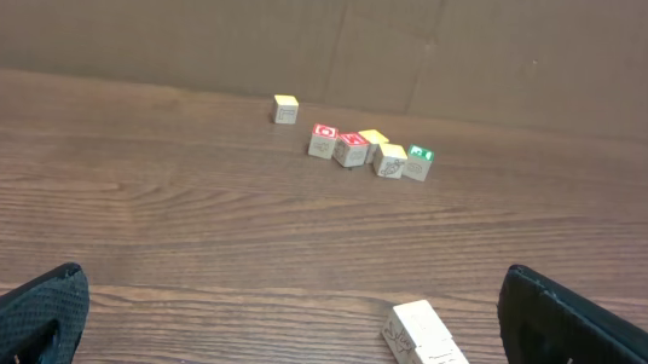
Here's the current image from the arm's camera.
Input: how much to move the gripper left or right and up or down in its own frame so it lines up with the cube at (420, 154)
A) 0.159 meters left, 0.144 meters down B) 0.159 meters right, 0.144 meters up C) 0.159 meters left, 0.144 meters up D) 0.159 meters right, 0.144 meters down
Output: D) 0.159 meters right, 0.144 meters down
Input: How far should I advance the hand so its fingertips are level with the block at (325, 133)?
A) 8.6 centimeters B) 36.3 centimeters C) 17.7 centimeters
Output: B) 36.3 centimeters
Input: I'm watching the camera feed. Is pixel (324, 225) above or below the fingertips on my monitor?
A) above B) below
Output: A) above
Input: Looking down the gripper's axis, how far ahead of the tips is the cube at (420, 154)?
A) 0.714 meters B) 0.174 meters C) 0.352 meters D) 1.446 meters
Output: C) 0.352 meters
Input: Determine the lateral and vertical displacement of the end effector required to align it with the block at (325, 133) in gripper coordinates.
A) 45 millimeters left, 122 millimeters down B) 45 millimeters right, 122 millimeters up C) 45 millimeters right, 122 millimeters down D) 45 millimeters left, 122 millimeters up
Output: C) 45 millimeters right, 122 millimeters down
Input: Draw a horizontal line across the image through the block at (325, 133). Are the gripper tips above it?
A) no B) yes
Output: A) no
